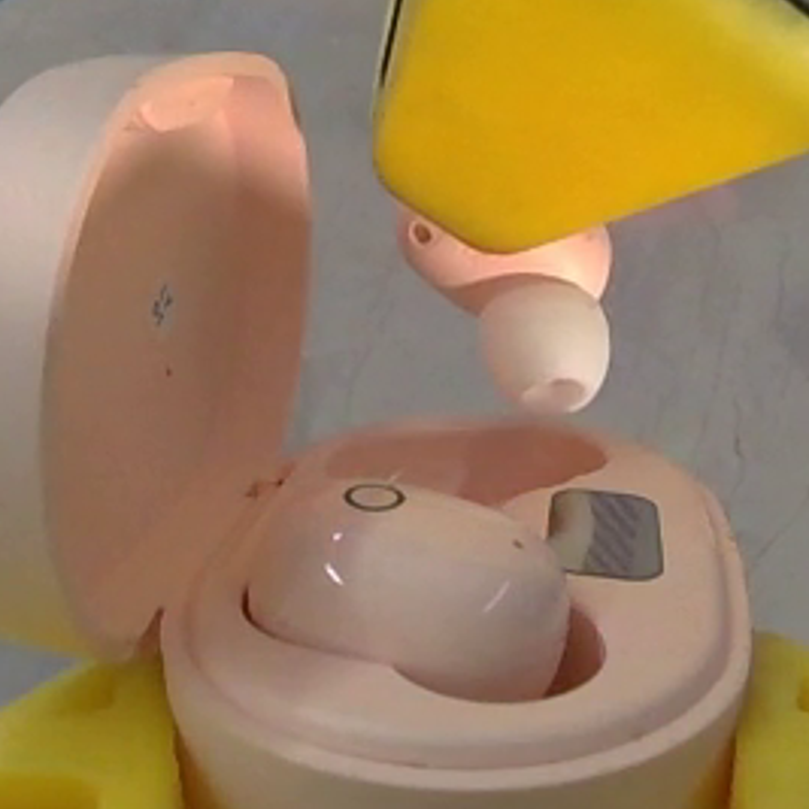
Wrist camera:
(1) Given that the pink charging case seen at (116, 286) won't move, must the seated earbud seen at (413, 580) go left or right to reach it?
Solution: left
(2) As seen in the frame, should the pink charging case seen at (116, 286) be carried up or down to reach the seated earbud?
Solution: down
